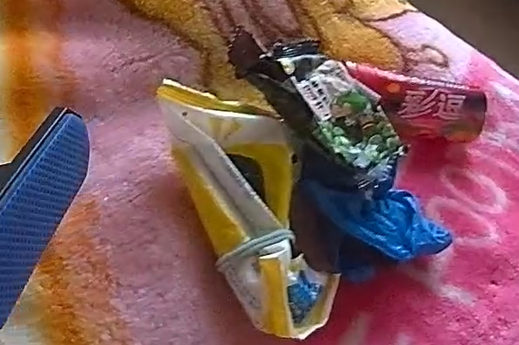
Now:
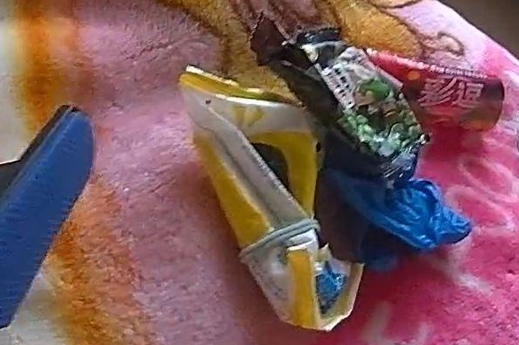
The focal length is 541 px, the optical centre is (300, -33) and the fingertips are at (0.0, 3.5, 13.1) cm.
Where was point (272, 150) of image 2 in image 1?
[249, 162]
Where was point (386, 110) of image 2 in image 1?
[363, 122]
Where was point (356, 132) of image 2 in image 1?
[332, 143]
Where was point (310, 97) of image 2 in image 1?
[286, 109]
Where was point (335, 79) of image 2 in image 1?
[312, 91]
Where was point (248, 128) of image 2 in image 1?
[225, 140]
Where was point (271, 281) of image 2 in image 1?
[245, 289]
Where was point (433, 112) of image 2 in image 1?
[414, 124]
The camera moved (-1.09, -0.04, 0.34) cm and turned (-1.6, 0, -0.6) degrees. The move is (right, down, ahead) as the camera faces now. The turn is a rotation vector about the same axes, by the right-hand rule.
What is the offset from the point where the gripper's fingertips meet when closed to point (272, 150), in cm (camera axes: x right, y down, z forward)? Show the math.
Match in image 1: (249, 162)
Lens distortion: too large to triangulate
Depth by eye: about 21.4 cm
Right of the camera: about -1.2 cm
Down from the camera: about 7.6 cm
From the fingertips = (right, down, depth) - fingertips = (-1.2, 7.6, 21.4) - (0.0, 3.5, 13.1) = (-1.2, 4.1, 8.3) cm
If I closed now, would that point be between the fingertips? no
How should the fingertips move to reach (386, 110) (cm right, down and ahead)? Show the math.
Match in image 1: (363, 122)
Lens distortion: small
With the camera's turn undone = (363, 122) rotated by (1.6, 0, 0.6) degrees = (361, 106)
Shift in x = 361 - 386 = -25 px
Pixels from centre = 361 - 300 = 61 px
Depth = (focal length * move right - pixels from centre * move ahead) / shift = (541 * (-1.09) - 61 * 0.34) / (-25) = (-589.69 - 20.74) / (-25) = -610.43 / (-25) = 24.4 cm
Right of the camera: about 4.0 cm
Down from the camera: about 6.7 cm
From the fingertips = (right, down, depth) - fingertips = (4.0, 6.7, 24.4) - (0.0, 3.5, 13.1) = (4.0, 3.2, 11.3) cm
If I closed now, would that point be between the fingertips? no
